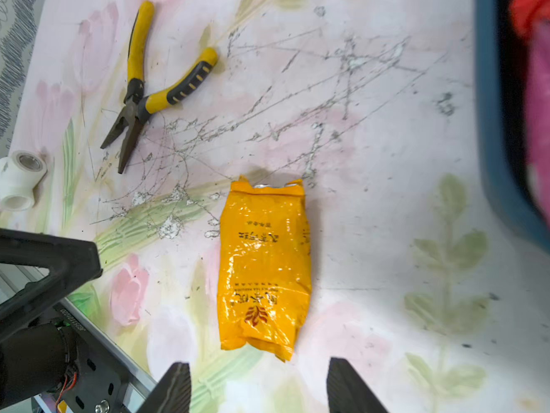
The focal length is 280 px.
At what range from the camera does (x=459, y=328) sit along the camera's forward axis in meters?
0.162

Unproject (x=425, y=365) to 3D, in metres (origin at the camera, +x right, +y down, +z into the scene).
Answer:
(0.087, 0.087, 0.166)

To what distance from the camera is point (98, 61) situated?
32.4 cm

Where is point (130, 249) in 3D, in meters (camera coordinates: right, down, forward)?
(-0.148, 0.041, 0.272)

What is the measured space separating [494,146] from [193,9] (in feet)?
0.897

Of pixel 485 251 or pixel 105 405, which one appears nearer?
pixel 485 251

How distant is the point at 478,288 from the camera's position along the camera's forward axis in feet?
0.527

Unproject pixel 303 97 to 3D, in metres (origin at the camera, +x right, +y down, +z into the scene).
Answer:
(0.020, -0.076, 0.214)

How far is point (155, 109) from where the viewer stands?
0.265 m

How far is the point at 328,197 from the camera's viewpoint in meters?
0.198

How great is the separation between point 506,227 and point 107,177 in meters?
0.342

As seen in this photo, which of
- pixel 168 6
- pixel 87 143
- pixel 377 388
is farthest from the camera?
pixel 87 143

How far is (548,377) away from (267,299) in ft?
0.483

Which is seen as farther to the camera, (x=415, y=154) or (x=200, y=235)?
(x=200, y=235)

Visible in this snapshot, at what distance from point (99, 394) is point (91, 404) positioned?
0.014m

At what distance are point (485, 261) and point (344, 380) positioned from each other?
0.412ft

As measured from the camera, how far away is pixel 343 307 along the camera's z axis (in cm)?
18.7

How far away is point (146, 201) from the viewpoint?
26.9cm

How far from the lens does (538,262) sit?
152 millimetres

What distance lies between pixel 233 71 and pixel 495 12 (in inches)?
7.07

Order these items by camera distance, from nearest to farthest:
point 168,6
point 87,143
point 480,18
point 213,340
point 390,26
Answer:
1. point 480,18
2. point 390,26
3. point 213,340
4. point 168,6
5. point 87,143

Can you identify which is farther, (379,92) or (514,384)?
(379,92)

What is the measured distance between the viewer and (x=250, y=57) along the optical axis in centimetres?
23.6
